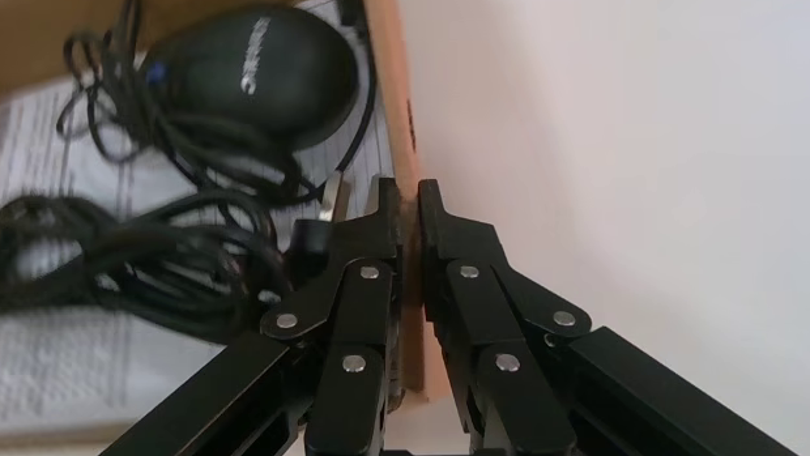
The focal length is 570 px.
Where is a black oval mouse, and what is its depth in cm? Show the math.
Position in the image: (258, 68)
Opposite edges: (235, 119), (276, 5)
Apparent span = sqrt((276 - 235)**2 + (119 - 5)**2) = 121 px
True span ~ 4.6 cm
Depth = focal length * true span / apparent span = 570 * 4.6 / 121 = 21.7 cm
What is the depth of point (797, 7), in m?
0.224
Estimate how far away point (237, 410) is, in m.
0.084
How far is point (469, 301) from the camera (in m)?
0.105
